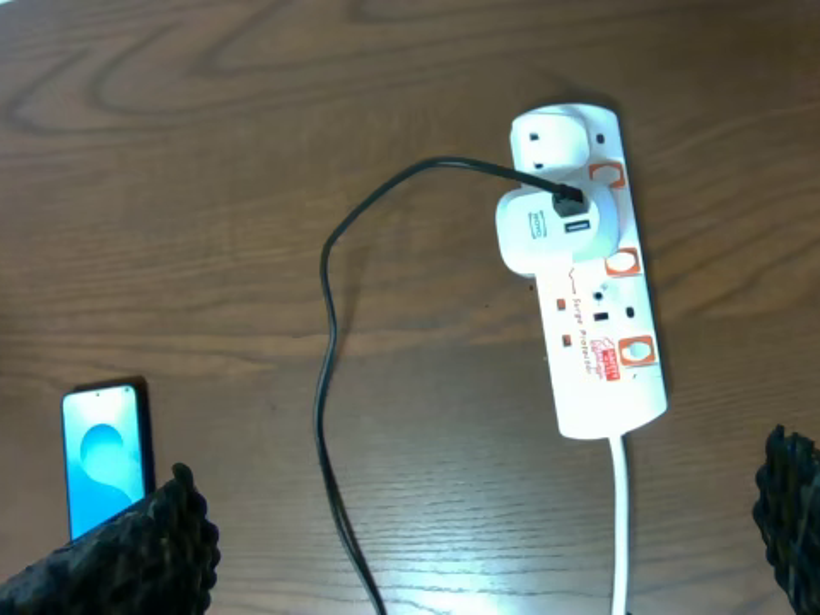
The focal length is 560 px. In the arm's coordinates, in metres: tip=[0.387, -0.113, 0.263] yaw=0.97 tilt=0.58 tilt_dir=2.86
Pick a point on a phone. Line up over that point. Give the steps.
Phone: at (106, 417)
Spot straight below the gripper: (551, 409)
Offset right in the picture ~ -0.339 m
Offset up in the picture ~ -0.015 m
Picture right, in the arm's axes = (cos(yaw), sin(yaw)) = (cos(0.97), sin(0.97)) = (0.565, 0.825)
Picture up, in the arm's axes = (-sin(yaw), cos(yaw)) = (-0.825, 0.565)
Move = offset right * picture right + offset up * picture up = -0.339 * (0.565, 0.825) + (-0.015) * (-0.825, 0.565) = (-0.179, -0.288) m
Goal = tip + move = (0.387, -0.113) + (-0.179, -0.288) = (0.208, -0.401) m
Length of the move = sqrt((-0.179)**2 + (-0.288)**2) = 0.339 m
Already lined up (within 0.02 m)? 0.339 >= 0.02, so no
